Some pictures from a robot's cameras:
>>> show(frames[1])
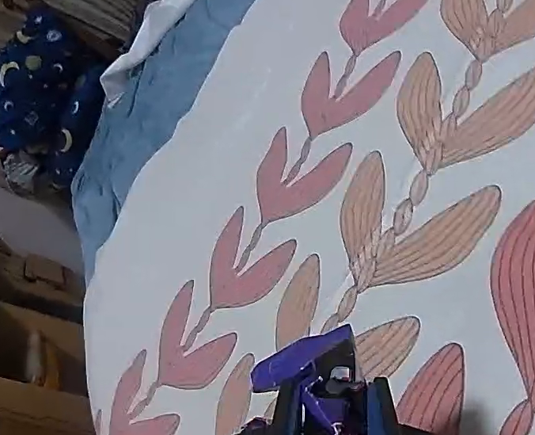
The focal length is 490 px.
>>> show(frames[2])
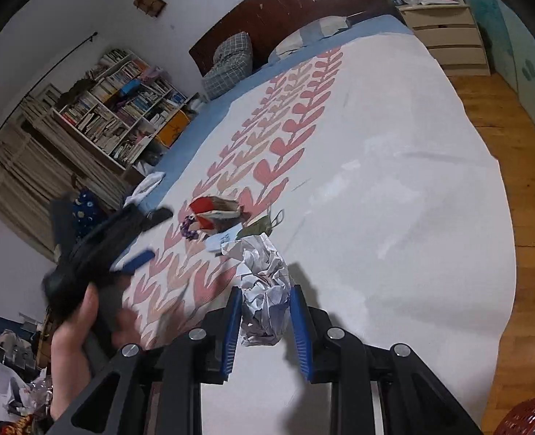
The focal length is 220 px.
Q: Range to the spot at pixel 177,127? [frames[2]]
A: approx. 82.5 inches
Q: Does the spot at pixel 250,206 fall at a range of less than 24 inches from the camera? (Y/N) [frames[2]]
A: Y
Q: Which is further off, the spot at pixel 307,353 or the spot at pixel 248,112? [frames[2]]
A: the spot at pixel 248,112
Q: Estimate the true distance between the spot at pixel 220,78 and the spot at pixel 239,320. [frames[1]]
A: approx. 14.7 inches
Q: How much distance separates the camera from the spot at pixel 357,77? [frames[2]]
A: approx. 15.4 inches
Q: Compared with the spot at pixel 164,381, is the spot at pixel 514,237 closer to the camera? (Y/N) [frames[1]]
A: Y
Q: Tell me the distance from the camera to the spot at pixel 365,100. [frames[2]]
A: approx. 12.4 inches
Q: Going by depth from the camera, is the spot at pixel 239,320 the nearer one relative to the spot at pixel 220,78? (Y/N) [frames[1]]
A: Y
